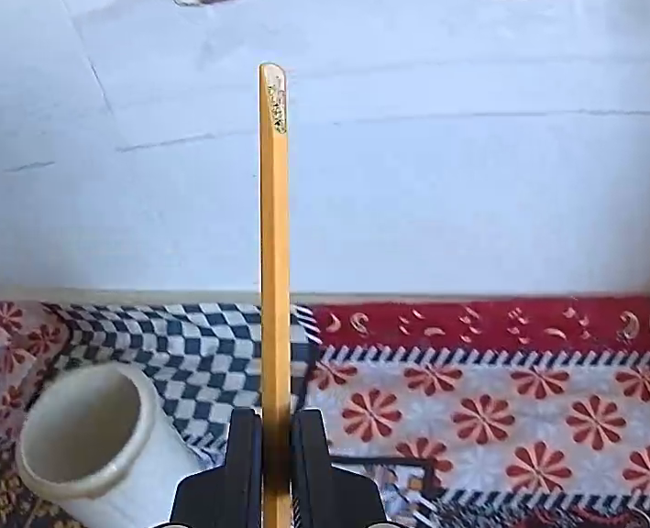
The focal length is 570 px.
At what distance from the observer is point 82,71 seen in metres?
0.312

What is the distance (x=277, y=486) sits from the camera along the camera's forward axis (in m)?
0.115

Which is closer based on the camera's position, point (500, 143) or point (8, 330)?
point (500, 143)

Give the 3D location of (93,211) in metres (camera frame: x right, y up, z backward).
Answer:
(-0.170, 0.040, -0.393)

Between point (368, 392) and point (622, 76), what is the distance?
25.1 centimetres

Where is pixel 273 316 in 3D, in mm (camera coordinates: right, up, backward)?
(-11, -12, -123)

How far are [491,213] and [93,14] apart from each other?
25.6cm

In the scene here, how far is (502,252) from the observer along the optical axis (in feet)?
1.092

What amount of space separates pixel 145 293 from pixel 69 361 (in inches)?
4.12

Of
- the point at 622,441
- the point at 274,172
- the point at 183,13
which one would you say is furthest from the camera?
the point at 622,441

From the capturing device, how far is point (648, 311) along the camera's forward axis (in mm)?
317

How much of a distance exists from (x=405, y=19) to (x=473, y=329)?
201 mm

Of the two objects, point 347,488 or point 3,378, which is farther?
point 3,378

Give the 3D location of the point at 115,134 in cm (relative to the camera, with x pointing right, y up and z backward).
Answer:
(-13.3, 8.5, -34.0)

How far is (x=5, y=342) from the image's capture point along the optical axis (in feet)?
1.365

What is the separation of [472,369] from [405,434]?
6.7cm

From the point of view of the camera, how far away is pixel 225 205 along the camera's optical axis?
0.361 meters

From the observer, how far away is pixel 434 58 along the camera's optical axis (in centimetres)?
26.4

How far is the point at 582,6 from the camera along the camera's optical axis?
0.226 metres

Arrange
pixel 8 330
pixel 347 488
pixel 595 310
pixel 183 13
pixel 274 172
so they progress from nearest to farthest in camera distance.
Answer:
pixel 347 488 < pixel 274 172 < pixel 183 13 < pixel 595 310 < pixel 8 330

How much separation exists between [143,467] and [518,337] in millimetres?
244

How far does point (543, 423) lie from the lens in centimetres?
32.4

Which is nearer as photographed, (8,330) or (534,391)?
(534,391)
